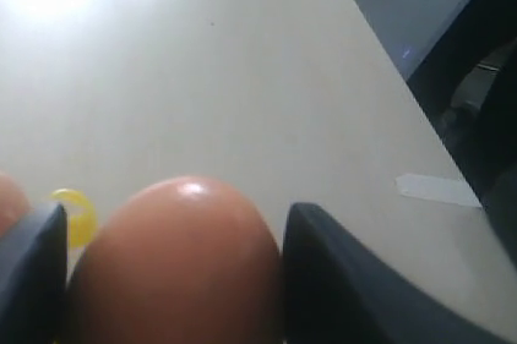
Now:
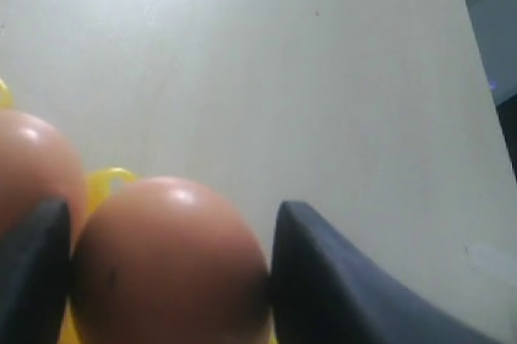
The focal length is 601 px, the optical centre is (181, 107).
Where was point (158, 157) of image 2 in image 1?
[102, 181]
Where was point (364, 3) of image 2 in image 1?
[253, 4]
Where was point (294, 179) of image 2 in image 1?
[229, 167]
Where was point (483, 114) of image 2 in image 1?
[382, 70]
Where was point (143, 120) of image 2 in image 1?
[81, 154]
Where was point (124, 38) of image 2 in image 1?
[44, 90]
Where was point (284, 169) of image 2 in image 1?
[218, 161]
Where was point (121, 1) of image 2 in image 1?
[33, 60]
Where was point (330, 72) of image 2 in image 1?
[238, 70]
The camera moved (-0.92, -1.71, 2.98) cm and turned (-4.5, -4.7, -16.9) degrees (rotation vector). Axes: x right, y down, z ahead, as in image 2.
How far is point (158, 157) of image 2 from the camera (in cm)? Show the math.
Match in image 1: (102, 181)
Lens distortion: small
Without the rotation = (102, 181) rotated by (4.5, 4.7, 16.9) degrees = (140, 115)
Parallax in y = 115 − 157 = -42 px
Pixels from centre = 115 − 107 = 8 px
Depth = (focal length × move down − pixels from centre × move ahead) ÷ parallax = (601 × (-1.71) − 8 × 2.98) ÷ (-42) = (-1027.71 − 23.84) ÷ (-42) = -1051.55 ÷ (-42) = 25.0 cm
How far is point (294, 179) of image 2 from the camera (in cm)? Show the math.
Match in image 1: (229, 167)
Lens distortion: small
Without the rotation = (229, 167) rotated by (4.5, 4.7, 16.9) degrees = (265, 139)
Parallax in y = 139 − 179 = -40 px
Pixels from centre = 139 − 107 = 32 px
Depth = (focal length × move down − pixels from centre × move ahead) ÷ parallax = (601 × (-1.71) − 32 × 2.98) ÷ (-40) = (-1027.71 − 95.36) ÷ (-40) = -1123.07 ÷ (-40) = 28.1 cm
